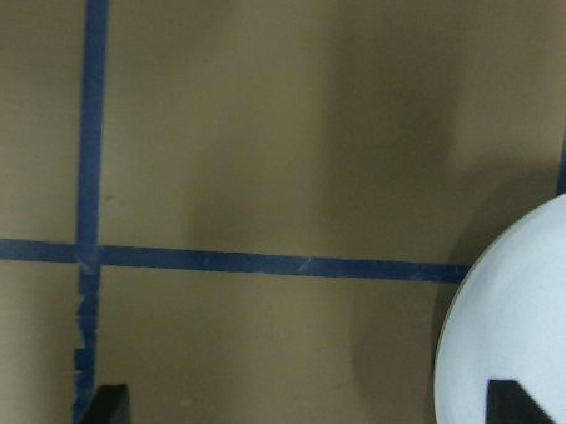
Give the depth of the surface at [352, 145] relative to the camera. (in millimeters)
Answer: Estimated at 286 millimeters.
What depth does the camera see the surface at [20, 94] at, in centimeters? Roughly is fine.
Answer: Estimated at 25 centimeters.
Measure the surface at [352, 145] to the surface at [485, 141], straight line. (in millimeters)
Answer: My estimate is 71 millimeters.
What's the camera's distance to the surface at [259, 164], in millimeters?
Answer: It's about 279 millimeters away.
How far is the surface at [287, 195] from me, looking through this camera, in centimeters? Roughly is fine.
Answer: Somewhere near 28 centimeters.
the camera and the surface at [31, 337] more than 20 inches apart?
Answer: No
